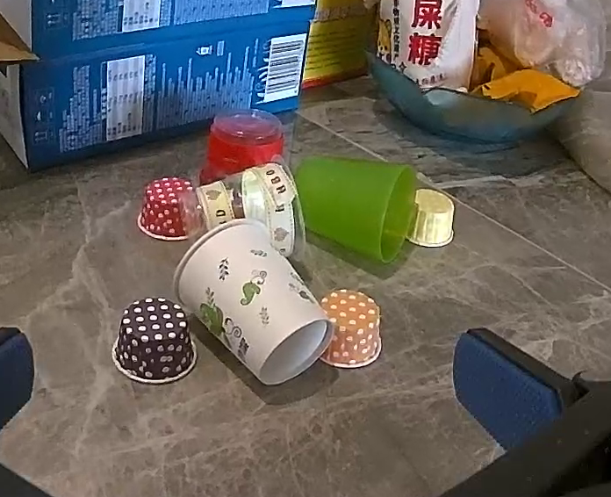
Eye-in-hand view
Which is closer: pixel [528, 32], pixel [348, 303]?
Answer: pixel [348, 303]
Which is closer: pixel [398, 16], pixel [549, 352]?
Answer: pixel [549, 352]
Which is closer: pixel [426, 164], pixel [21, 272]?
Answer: pixel [21, 272]
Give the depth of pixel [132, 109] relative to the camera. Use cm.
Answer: 55.9 centimeters
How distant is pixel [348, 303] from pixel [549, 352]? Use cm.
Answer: 15.4 centimeters
